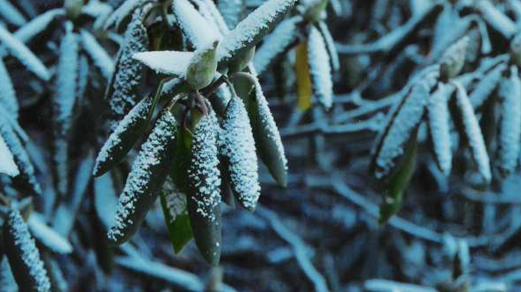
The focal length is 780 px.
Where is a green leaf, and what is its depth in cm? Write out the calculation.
Position in the image: (177, 195)
Opposite edges: (175, 253), (180, 127)
Size in pixels = √((180 − 175)² + (253 − 127)²) = 126 px
Physical size ≈ 8.7 cm
Distance = focal length × physical size ÷ size in pixels = 780 × 8.7 ÷ 126 = 53.9 cm
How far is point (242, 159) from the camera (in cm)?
46.1
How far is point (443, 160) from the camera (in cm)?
64.1
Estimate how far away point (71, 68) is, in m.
0.677
